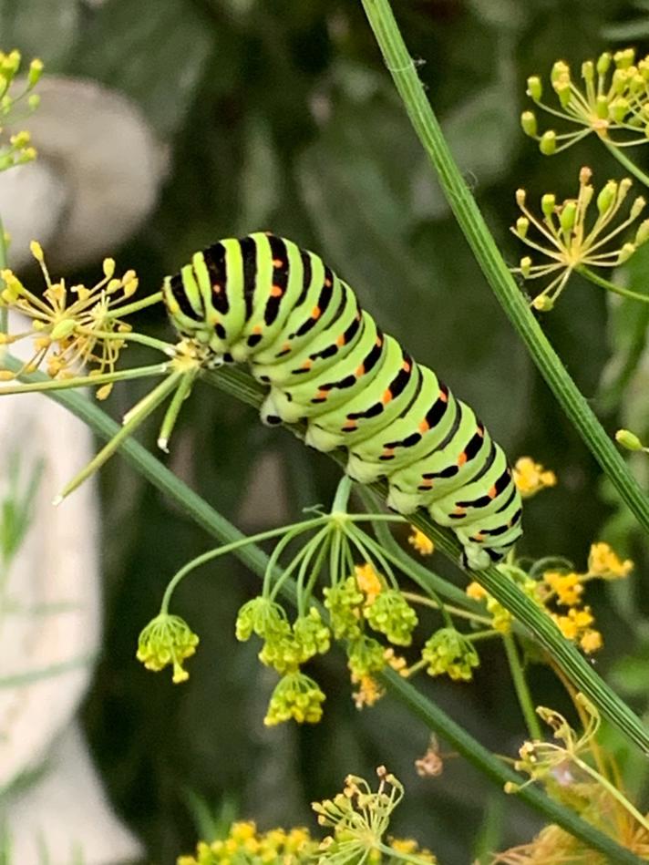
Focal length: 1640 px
The real width of the caterpillar body segment located at <349, 386> is roughly 0.5 in.
The span of the caterpillar body segment located at <349, 386> along its longest direction is 1.5 in.
The actual distance between the caterpillar body segment located at <349, 386> and the umbel flower head located at <167, 645> is close to 1.2 in.
The distance from the camera to the dill flower head located at <358, 818> is 6.1 in.
